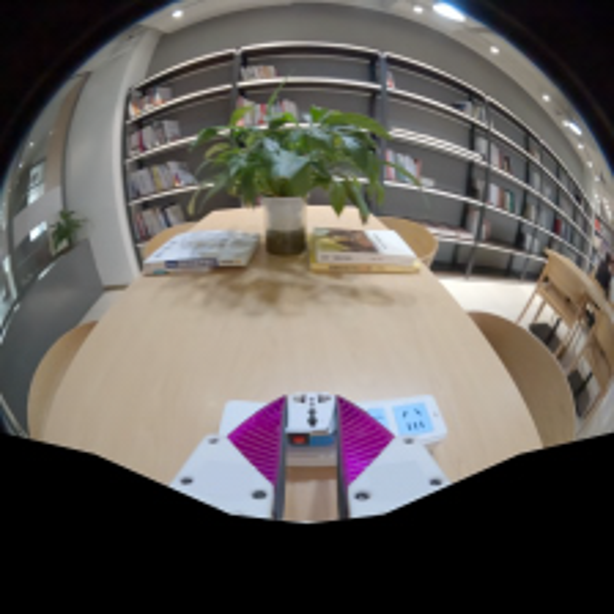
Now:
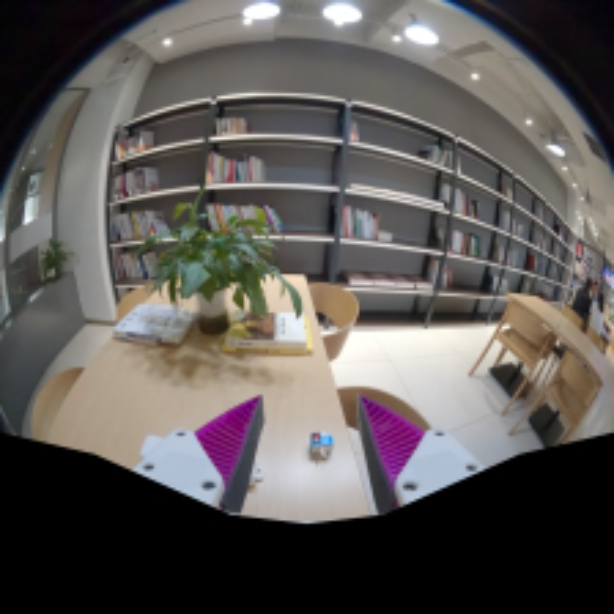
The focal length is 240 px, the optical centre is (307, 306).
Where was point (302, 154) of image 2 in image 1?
[337, 99]
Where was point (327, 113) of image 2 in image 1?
[359, 64]
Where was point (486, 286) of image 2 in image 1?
[519, 243]
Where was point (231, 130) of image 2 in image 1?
[259, 76]
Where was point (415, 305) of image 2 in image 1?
[454, 256]
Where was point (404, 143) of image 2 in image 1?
[437, 96]
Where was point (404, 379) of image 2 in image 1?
hidden
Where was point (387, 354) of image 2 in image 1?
hidden
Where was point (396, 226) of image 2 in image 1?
[435, 173]
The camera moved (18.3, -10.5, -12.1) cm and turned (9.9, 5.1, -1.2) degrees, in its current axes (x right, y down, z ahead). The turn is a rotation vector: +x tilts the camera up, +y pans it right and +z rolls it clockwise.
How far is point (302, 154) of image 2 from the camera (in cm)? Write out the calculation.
Match in image 1: (337, 99)
Lens distortion: too large to triangulate
Depth ≈ 179.6 cm
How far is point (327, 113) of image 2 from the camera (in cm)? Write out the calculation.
Match in image 1: (359, 64)
Lens distortion: too large to triangulate
Depth ≈ 161.8 cm
